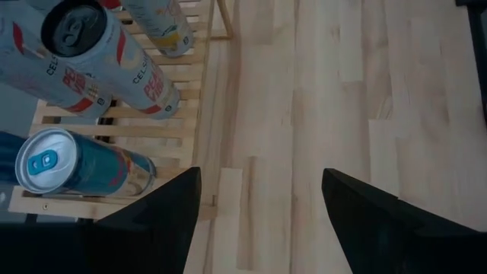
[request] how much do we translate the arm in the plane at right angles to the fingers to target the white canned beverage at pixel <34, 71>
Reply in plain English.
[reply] 213mm left and 37mm up to line up with the white canned beverage at pixel <34, 71>.
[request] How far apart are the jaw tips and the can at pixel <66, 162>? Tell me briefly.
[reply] The fingertips are 158mm from the can at pixel <66, 162>.
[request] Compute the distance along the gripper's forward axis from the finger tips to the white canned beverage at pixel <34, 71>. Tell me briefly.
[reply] 145mm ahead.
